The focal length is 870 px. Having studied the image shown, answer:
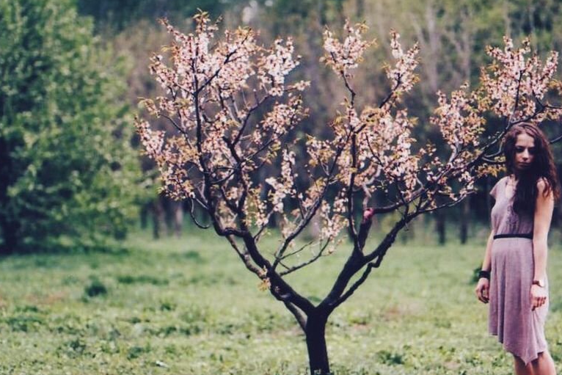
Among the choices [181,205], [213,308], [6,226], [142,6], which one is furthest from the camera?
[142,6]

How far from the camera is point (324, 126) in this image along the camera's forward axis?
35465 mm

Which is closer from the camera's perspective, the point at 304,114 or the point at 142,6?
the point at 304,114

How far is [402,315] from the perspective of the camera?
14.4 metres

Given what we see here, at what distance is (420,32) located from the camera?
28901mm

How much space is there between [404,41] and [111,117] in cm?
1095

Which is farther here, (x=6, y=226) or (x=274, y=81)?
(x=6, y=226)

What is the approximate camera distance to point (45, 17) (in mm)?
25242

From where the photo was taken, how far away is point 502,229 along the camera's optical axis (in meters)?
7.03

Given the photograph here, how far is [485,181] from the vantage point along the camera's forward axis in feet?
105

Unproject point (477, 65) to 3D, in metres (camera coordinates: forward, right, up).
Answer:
(30.61, 6.97, 4.32)

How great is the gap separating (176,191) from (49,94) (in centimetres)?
1760

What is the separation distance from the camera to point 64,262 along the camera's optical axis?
2238 centimetres

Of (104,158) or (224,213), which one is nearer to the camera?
(224,213)

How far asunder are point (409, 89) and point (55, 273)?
13.1 metres

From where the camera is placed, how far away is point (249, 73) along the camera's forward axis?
838 centimetres

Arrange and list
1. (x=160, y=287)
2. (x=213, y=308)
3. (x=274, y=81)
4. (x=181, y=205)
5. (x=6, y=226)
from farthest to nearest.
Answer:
(x=181, y=205) → (x=6, y=226) → (x=160, y=287) → (x=213, y=308) → (x=274, y=81)

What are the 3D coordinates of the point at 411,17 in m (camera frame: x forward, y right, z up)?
(30.23, 4.58, 5.92)

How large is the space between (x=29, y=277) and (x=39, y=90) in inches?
316

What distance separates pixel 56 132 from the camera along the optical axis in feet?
79.0

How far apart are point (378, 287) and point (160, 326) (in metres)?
6.39

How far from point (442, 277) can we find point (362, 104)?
11924 mm

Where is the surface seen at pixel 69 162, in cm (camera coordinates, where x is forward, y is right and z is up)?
(2539, -614, 72)
